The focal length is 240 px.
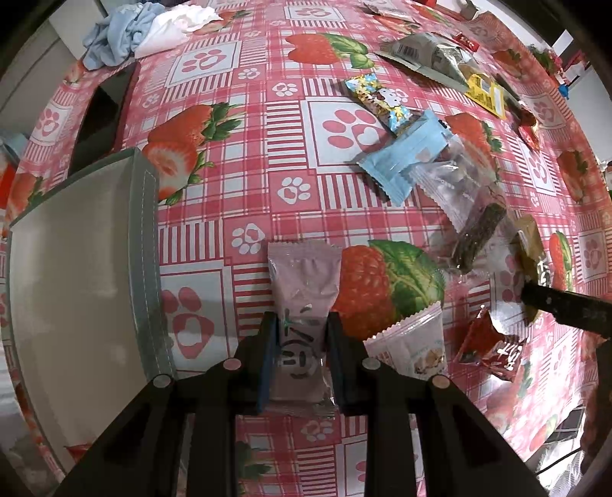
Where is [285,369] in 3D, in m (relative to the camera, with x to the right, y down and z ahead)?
(-0.008, 0.057, 0.113)

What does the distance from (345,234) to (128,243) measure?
0.392 feet

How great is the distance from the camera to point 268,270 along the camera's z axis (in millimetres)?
131

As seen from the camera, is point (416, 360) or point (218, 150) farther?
point (218, 150)

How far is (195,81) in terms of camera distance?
151mm

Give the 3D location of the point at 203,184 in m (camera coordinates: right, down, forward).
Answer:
(-0.063, -0.049, 0.137)

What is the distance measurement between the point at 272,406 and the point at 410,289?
106 mm

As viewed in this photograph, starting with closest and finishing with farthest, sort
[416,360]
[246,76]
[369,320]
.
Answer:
[416,360] < [369,320] < [246,76]

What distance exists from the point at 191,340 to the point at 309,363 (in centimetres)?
7.1

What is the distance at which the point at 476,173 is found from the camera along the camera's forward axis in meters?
0.123

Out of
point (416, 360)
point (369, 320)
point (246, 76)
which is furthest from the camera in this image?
point (246, 76)

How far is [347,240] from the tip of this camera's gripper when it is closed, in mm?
54

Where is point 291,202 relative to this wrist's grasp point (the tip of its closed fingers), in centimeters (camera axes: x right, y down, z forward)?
(-0.5, -7.0, 0.6)

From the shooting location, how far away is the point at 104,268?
124mm

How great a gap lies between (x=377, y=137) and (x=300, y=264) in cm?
10.8

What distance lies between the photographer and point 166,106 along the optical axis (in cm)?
14.7

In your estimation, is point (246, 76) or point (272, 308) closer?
point (272, 308)

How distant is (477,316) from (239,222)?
165mm

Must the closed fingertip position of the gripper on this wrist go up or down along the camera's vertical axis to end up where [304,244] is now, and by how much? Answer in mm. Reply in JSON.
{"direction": "up", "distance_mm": 44}

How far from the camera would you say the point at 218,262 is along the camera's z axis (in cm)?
13.1

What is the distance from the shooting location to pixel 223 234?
13.3cm

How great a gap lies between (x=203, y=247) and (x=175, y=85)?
167 millimetres

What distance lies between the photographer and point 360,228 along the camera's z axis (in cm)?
13.5

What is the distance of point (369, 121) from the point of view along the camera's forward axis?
14.7 cm

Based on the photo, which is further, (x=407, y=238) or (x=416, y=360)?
(x=407, y=238)

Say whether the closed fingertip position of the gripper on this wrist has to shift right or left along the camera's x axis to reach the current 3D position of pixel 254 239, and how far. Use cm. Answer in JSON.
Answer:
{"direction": "left", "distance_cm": 2.6}

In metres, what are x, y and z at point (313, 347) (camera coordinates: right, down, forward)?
(0.006, 0.044, 0.112)
